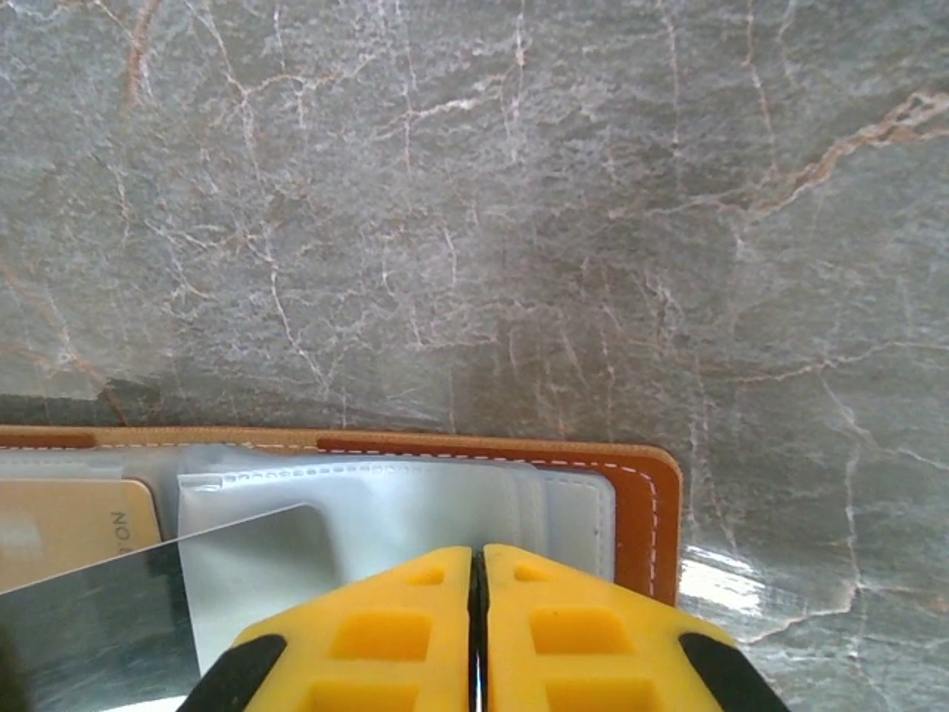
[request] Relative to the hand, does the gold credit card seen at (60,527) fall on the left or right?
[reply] Left.
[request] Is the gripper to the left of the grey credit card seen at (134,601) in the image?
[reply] Nope.
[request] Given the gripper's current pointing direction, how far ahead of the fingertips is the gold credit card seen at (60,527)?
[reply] 0.006 m.
